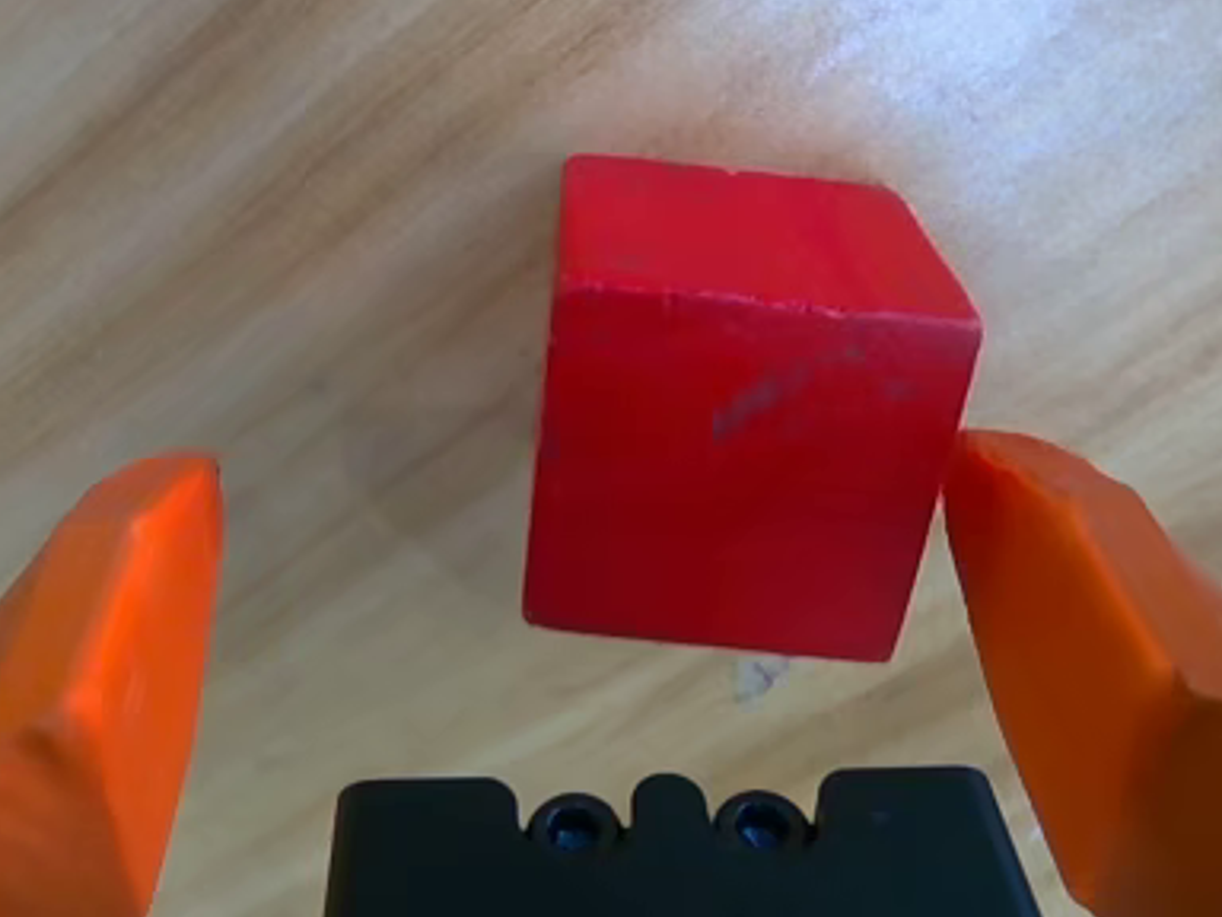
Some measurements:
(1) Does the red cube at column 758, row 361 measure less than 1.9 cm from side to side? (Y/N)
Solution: N.
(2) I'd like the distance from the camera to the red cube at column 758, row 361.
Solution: About 116 mm.
